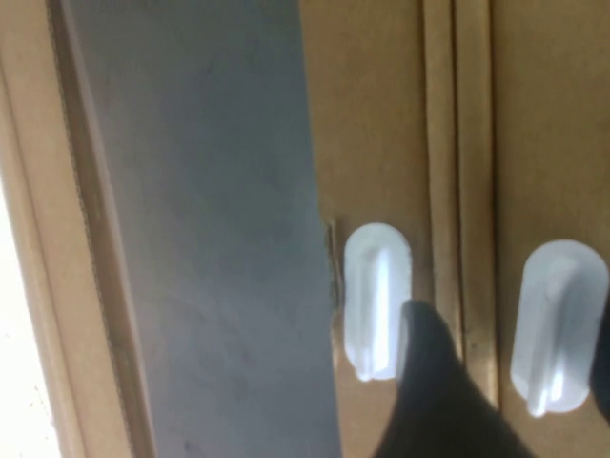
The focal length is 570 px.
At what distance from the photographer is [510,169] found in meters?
0.112

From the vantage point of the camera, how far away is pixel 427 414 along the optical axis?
0.073m

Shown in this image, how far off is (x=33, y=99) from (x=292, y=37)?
0.257 ft

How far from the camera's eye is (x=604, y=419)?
0.375 feet

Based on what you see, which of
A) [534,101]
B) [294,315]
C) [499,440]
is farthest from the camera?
[294,315]

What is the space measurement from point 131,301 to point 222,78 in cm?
7.4

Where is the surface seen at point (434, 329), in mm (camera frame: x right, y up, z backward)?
(23, -16, -99)

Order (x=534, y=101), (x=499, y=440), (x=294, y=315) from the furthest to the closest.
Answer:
(x=294, y=315), (x=534, y=101), (x=499, y=440)

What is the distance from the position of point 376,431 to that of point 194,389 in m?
0.059

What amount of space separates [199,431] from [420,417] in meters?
0.120

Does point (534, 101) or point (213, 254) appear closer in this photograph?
point (534, 101)

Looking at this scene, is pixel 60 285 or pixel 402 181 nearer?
pixel 402 181

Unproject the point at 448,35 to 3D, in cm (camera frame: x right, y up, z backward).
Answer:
(2.9, 3.8, -11.0)

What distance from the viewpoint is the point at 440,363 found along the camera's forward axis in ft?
0.287

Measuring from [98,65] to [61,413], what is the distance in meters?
0.112

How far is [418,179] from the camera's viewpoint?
11.9cm

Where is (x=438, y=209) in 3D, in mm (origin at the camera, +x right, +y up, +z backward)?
(29, 5, -119)

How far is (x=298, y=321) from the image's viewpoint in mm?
152

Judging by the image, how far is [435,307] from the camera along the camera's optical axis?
0.408 feet

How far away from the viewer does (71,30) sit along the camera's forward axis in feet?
0.502

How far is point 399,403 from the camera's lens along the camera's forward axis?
7.7 cm

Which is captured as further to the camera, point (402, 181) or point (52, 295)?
point (52, 295)

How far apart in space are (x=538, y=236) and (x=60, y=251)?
0.432 ft
